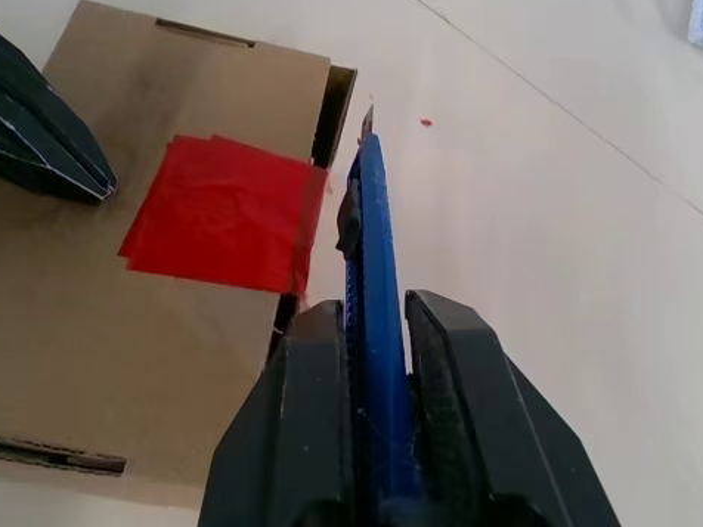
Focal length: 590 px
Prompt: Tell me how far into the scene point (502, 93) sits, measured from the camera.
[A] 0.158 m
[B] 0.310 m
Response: [B]

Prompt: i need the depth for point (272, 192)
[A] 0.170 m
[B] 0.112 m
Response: [A]

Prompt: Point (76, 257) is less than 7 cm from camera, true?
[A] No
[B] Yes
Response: [A]

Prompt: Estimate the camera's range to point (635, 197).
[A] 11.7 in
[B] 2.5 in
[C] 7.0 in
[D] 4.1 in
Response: [A]

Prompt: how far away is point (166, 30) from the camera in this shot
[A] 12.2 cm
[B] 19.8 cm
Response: [B]

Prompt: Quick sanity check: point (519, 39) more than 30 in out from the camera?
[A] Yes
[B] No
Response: [B]

